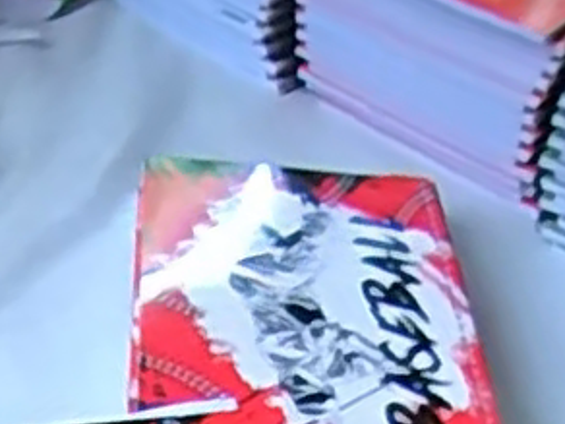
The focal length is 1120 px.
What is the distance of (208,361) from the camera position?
46.4 centimetres

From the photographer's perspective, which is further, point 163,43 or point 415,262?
point 163,43

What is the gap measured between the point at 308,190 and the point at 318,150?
0.128 m

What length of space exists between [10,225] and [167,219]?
9.0 cm

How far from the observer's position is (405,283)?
0.521 meters

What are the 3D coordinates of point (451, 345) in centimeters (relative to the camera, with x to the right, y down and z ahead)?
(7.1, 5.7, 49.5)

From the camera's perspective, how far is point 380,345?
492 mm

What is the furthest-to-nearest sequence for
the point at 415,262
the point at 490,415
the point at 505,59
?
the point at 505,59, the point at 415,262, the point at 490,415

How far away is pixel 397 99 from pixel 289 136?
0.076m

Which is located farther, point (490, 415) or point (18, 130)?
point (18, 130)

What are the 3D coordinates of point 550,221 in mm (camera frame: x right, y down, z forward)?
(141, 5, 620)

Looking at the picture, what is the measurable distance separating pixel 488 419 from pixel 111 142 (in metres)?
0.267

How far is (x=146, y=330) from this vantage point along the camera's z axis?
1.577 feet

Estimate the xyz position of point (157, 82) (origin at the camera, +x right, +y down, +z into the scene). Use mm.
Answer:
(-76, -79, 683)

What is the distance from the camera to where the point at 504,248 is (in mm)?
620

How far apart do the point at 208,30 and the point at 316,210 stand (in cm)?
18.4

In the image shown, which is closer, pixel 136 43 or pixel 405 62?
pixel 405 62

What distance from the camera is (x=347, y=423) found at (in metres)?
0.457

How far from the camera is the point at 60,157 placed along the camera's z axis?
607 mm

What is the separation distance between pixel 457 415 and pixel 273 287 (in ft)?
0.314

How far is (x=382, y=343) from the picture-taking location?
1.621ft

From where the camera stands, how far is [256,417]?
0.424m

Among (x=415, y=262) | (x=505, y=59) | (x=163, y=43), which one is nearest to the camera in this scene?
(x=415, y=262)
